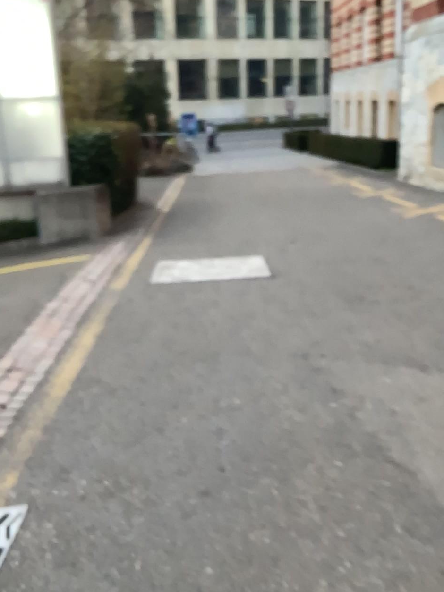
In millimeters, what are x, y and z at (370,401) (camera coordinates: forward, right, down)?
(3747, 725, 519)

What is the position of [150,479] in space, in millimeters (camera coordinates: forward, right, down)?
(3062, -284, 734)

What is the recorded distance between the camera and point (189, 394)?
400 cm

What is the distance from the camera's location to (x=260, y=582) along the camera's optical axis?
2337mm

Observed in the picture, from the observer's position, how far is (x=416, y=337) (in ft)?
15.4

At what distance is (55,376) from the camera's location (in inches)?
172

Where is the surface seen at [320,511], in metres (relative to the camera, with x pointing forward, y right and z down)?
(2.74, 0.35, 0.77)

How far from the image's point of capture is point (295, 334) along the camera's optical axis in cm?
494

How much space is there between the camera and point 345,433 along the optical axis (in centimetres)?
339

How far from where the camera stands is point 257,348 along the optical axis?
4.70m

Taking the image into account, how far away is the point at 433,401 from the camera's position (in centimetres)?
369

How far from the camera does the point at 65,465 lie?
3.23 meters
